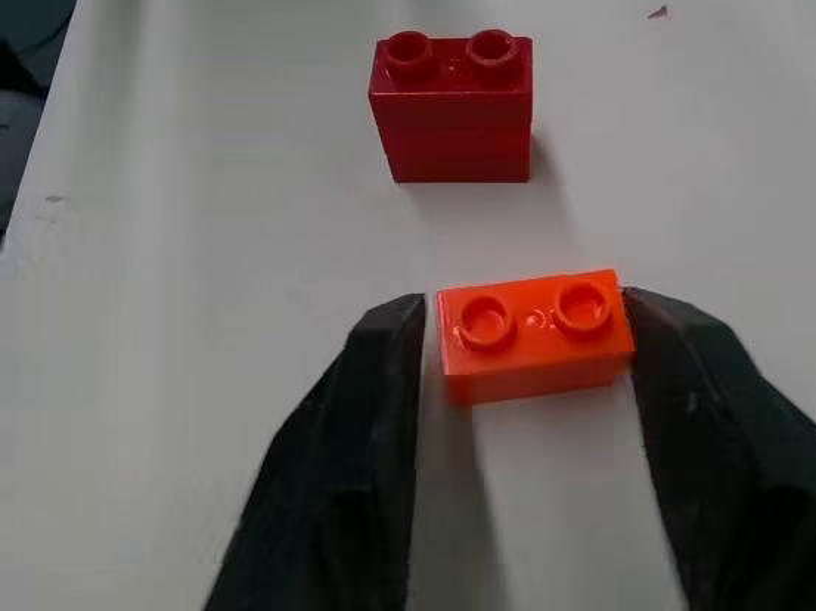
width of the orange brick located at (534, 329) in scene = 21 mm
